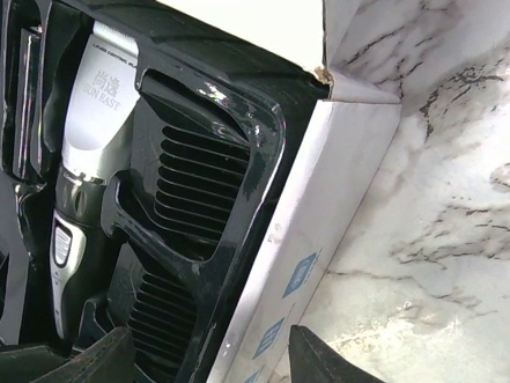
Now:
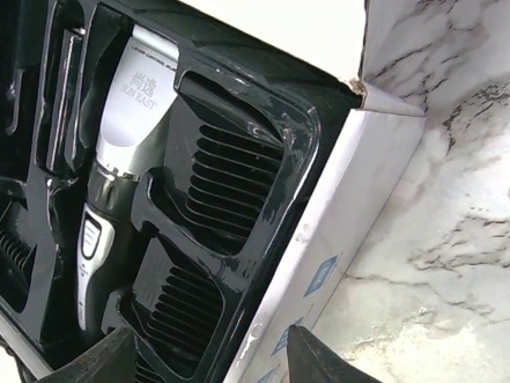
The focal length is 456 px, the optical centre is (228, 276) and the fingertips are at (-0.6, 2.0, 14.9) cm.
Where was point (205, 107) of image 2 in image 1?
[168, 106]
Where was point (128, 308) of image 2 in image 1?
[104, 316]
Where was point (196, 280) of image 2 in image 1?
[169, 286]
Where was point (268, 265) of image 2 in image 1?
[241, 269]
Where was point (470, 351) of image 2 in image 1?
[457, 345]
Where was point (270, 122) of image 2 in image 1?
[234, 120]
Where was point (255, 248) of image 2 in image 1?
[226, 251]
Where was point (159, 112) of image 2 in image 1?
[123, 113]
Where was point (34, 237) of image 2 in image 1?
[6, 245]
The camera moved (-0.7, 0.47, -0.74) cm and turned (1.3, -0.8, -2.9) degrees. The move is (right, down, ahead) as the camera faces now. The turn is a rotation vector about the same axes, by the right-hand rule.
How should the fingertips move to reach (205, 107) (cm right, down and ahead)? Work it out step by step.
In image 1: (168, 106)
Lens distortion: small
With the camera's turn undone = (168, 106) rotated by (-1.3, 0.8, 2.9) degrees = (183, 115)
Disparity in x = 183 − 205 = -22 px
Pixels from centre = 183 − 228 = -45 px
Depth = (focal length × move right − pixels from centre × move ahead) / disparity = (456 × (-0.7) − (-45) × (-0.74)) / (-22) = (-319.2 − 33.3) / (-22) = -352.5 / (-22) = 16.0 cm
Right of the camera = (x − centre x) × depth / focal length = (205 − 228) × 16.0 / 456 = -0.8 cm
Down from the camera = (y − centre y) × depth / focal length = (107 − 276) × 16.0 / 456 = -5.9 cm
From the fingertips = (right, down, depth) − fingertips = (-0.8, -5.9, 16.0) − (-0.6, 2.0, 14.9) = (-0.2, -7.9, 1.1) cm
Between the fingers? no
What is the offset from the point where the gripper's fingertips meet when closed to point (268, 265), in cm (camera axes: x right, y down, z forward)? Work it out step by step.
In image 1: (241, 269)
Lens distortion: small
With the camera's turn undone = (241, 269) rotated by (-1.3, 0.8, 2.9) degrees = (247, 280)
Disparity in x = 247 − 268 = -21 px
Pixels from centre = 247 − 228 = 19 px
Depth = (focal length × move right − pixels from centre × move ahead) / disparity = (456 × (-0.7) − 19 × (-0.74)) / (-21) = (-319.2 − (-14.06)) / (-21) = -305.14 / (-21) = 14.5 cm
Right of the camera = (x − centre x) × depth / focal length = (268 − 228) × 14.5 / 456 = 1.3 cm
Down from the camera = (y − centre y) × depth / focal length = (265 − 276) × 14.5 / 456 = -0.3 cm
From the fingertips = (right, down, depth) − fingertips = (1.3, -0.3, 14.5) − (-0.6, 2.0, 14.9) = (1.9, -2.3, -0.4) cm
Between the fingers? no
